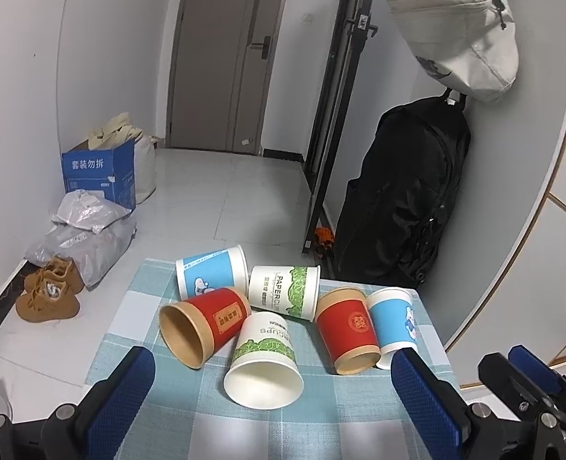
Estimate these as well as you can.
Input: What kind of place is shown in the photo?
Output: It is an indoor room with white walls, a pale tiled floor and a closed door at the back.
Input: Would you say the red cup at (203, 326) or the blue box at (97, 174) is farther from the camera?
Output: the blue box
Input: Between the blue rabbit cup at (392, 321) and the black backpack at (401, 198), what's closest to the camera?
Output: the blue rabbit cup
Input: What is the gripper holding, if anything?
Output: Nothing
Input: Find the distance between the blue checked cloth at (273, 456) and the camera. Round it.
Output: 7 inches
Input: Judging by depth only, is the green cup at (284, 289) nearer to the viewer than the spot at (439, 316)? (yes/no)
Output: yes
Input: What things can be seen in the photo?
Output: Paper cups, checked cloth, bags, blue box, brown shoes, door
